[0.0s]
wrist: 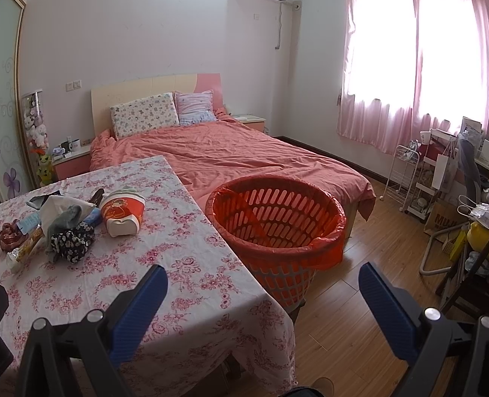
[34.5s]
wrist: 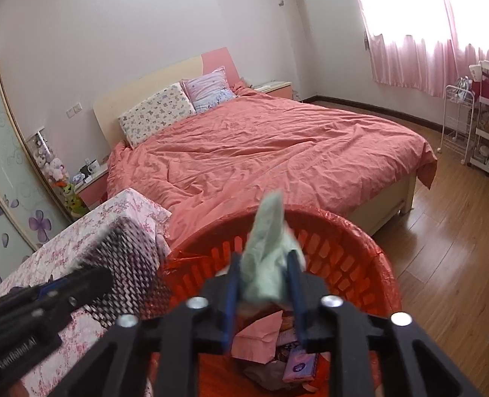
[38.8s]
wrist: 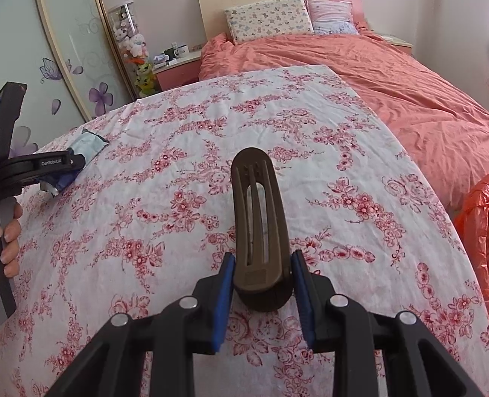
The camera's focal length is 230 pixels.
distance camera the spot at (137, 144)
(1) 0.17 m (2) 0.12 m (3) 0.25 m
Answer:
(3) 0.25 m
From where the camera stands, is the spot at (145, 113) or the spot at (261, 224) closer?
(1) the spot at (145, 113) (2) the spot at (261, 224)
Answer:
(2) the spot at (261, 224)
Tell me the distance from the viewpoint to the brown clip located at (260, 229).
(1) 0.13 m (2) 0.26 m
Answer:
(1) 0.13 m
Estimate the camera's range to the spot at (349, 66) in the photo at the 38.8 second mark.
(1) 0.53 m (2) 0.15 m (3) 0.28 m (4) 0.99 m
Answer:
(4) 0.99 m
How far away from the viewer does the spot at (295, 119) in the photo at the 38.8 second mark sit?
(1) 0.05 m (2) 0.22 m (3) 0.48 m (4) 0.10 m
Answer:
(2) 0.22 m
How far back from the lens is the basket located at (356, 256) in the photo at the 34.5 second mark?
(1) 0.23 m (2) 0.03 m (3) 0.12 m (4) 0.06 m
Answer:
(1) 0.23 m
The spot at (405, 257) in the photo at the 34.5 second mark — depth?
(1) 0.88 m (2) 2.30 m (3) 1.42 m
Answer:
(1) 0.88 m
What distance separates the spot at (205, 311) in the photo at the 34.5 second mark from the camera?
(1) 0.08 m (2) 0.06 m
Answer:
(1) 0.08 m
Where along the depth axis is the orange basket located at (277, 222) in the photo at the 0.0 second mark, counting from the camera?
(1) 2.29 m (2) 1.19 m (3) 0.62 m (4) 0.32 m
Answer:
(3) 0.62 m
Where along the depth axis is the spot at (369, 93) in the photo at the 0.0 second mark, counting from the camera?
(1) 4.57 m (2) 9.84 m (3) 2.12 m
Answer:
(3) 2.12 m
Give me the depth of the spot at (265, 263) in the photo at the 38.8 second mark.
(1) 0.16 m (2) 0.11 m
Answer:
(2) 0.11 m
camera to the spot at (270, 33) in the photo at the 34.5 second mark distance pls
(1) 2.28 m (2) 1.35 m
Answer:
(1) 2.28 m
